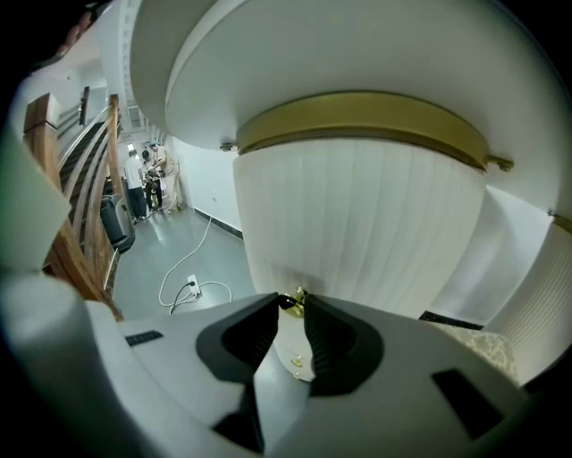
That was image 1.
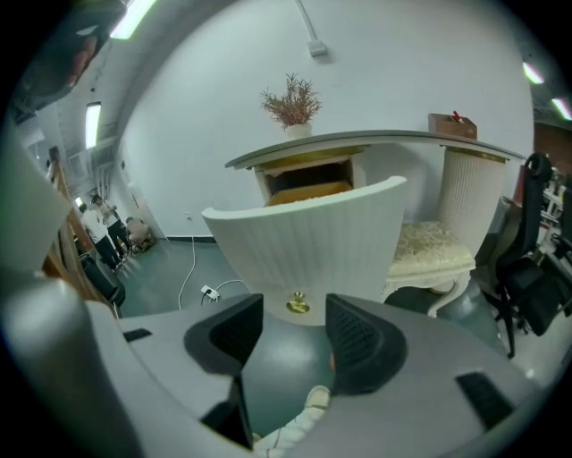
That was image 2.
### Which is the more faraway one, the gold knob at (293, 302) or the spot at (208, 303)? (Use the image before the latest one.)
the spot at (208, 303)

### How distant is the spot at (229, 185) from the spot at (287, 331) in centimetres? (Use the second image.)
roughly 112.9 cm

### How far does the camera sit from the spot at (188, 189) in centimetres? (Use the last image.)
roughly 123.0 cm

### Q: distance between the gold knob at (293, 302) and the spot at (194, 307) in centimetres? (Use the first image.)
roughly 88.9 cm

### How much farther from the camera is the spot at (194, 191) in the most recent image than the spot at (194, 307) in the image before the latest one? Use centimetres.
58.4 cm

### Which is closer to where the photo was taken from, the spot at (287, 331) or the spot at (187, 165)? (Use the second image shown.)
the spot at (287, 331)

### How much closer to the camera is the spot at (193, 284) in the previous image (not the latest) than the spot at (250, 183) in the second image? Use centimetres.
24.7 cm

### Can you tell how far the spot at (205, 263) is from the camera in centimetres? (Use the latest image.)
roughly 122.4 cm

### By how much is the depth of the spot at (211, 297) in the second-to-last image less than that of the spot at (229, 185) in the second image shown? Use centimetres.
33.3 cm

